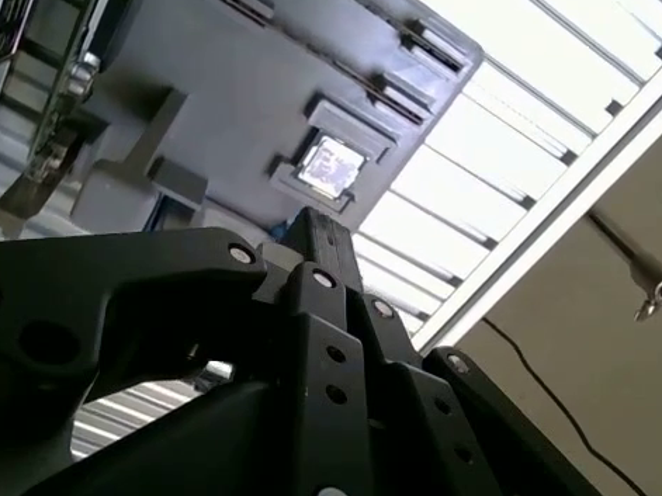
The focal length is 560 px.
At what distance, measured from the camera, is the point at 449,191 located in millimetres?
391

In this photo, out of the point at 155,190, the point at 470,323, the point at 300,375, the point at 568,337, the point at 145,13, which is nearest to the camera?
the point at 300,375

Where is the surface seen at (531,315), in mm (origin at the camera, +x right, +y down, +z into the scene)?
(520, 176, 1474)

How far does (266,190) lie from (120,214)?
0.512ft

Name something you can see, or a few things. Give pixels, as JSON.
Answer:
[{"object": "ram", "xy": [59, 132]}]

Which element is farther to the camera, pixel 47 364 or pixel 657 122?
pixel 657 122

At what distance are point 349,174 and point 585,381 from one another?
1.514 m

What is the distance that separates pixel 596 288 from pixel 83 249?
60.35 inches

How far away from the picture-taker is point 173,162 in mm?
357

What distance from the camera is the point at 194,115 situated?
13.49 inches

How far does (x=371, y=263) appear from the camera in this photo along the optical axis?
418 mm

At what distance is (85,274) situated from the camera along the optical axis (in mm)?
81

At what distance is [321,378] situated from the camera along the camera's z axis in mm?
83

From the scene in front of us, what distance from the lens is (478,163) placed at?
0.382 metres

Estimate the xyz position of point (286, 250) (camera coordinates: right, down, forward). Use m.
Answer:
(-0.011, 0.001, 0.136)

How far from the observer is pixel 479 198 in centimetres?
39.7

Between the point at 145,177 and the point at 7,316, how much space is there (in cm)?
17.4

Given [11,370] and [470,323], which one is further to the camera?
[470,323]
